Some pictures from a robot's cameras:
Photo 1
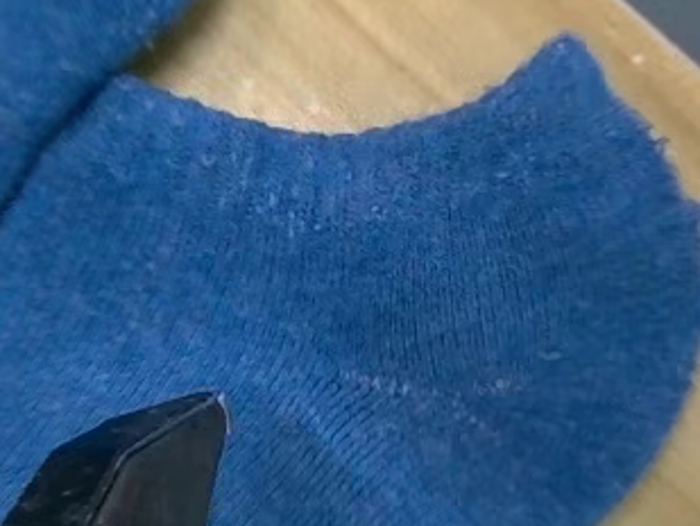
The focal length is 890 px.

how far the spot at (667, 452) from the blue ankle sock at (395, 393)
approx. 1.5 in
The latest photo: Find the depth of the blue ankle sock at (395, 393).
approx. 4.7 in
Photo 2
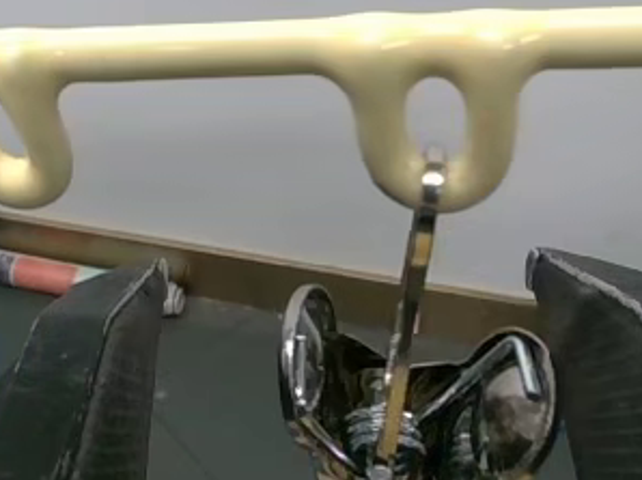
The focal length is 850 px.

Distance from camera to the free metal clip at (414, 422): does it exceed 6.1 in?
no
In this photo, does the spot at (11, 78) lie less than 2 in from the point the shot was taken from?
no
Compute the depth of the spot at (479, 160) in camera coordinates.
approx. 4.0 in
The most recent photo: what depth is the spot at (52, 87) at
approx. 3.7 in
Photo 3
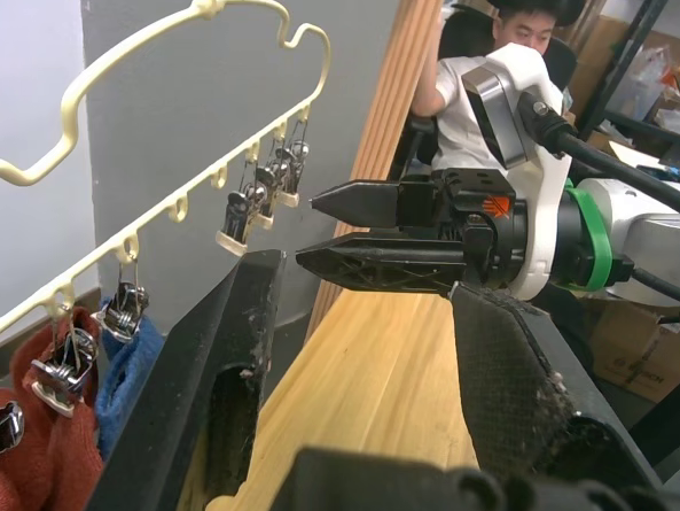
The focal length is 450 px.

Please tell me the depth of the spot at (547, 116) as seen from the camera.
approx. 6.6 in
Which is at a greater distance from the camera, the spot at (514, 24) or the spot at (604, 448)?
the spot at (514, 24)
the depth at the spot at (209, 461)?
approx. 2.5 in
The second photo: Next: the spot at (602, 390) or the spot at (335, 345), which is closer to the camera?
the spot at (602, 390)
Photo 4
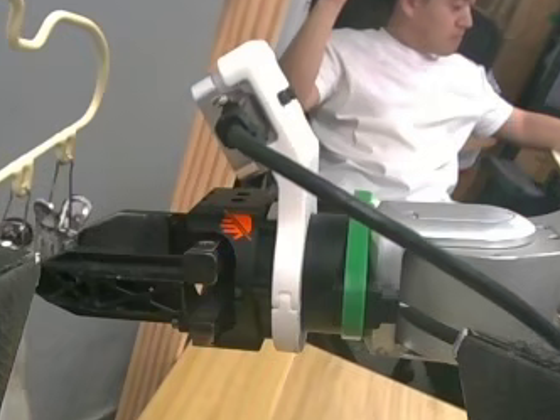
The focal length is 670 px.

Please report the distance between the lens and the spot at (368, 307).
approx. 10.2 in
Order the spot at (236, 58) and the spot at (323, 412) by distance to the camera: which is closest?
the spot at (236, 58)
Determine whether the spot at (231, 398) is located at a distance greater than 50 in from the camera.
no
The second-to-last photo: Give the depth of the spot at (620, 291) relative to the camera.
approx. 8.7 in
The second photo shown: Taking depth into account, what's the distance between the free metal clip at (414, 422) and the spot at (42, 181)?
approx. 2.2 in
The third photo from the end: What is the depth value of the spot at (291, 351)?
approx. 4.4 in
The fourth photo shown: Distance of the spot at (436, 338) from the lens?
approx. 10.4 in
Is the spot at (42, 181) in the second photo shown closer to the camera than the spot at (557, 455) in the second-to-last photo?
no
